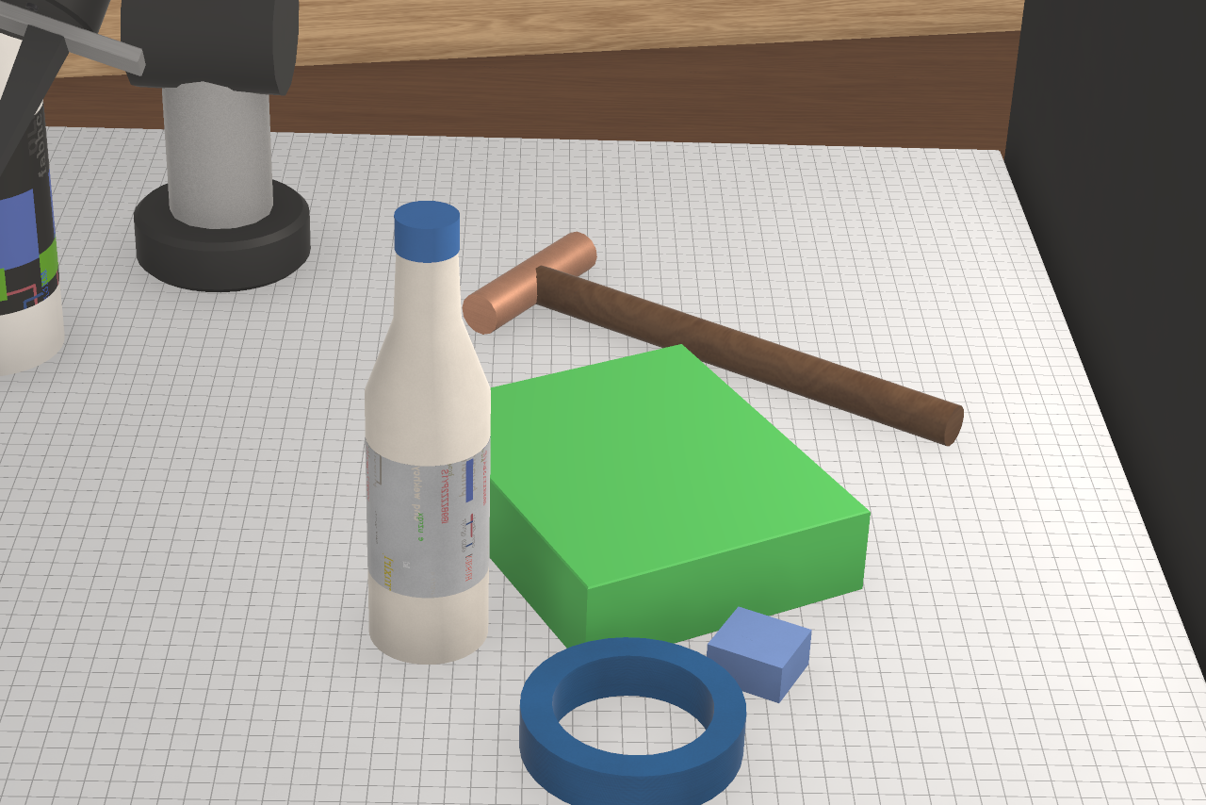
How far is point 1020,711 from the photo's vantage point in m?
1.156

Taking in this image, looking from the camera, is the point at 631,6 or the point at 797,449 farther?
the point at 631,6

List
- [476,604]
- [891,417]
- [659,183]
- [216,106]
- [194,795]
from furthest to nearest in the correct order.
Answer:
[659,183]
[216,106]
[891,417]
[476,604]
[194,795]

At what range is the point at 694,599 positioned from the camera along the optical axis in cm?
118.6

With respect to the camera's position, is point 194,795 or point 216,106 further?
point 216,106

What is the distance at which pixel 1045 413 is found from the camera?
4.617ft

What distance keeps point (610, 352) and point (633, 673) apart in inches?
13.62

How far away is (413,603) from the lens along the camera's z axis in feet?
3.787

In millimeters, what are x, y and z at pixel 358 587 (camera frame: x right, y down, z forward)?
(-126, 96, 1228)

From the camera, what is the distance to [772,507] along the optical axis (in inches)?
47.86

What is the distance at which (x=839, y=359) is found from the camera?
1.456 m

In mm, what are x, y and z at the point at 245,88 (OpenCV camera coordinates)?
(-219, -193, 1457)

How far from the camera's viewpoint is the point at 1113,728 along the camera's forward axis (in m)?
1.146

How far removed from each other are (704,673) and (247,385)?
1.312ft

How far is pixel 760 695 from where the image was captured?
115.7 cm

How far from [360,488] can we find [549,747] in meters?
0.276

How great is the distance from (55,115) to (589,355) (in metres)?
2.151
